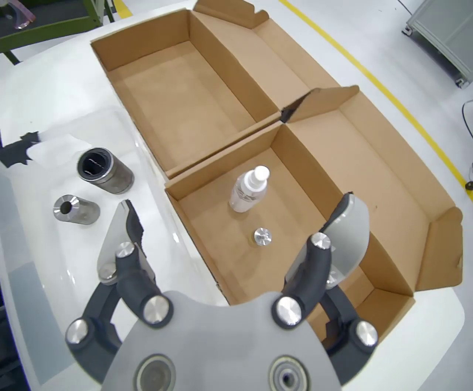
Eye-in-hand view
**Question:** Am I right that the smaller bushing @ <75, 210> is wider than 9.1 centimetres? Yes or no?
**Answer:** no

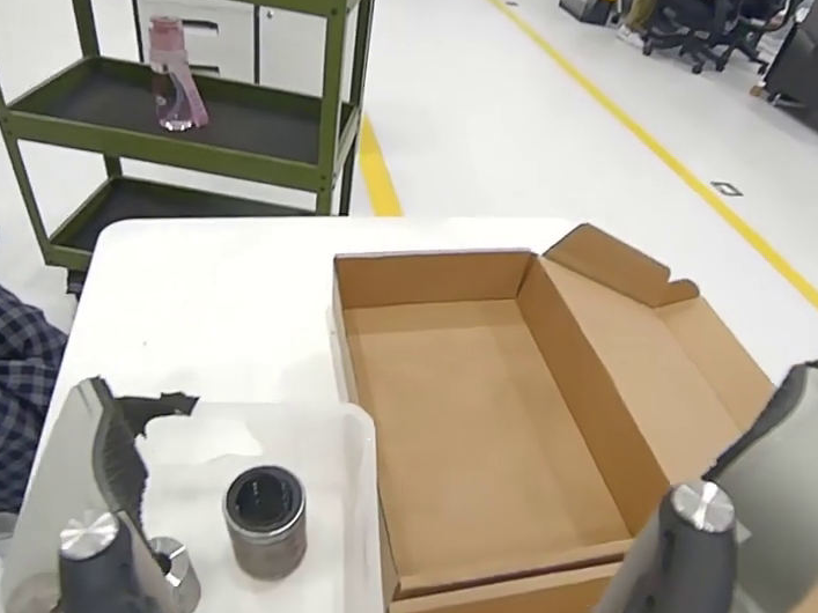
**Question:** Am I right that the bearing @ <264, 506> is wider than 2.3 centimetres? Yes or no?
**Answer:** yes

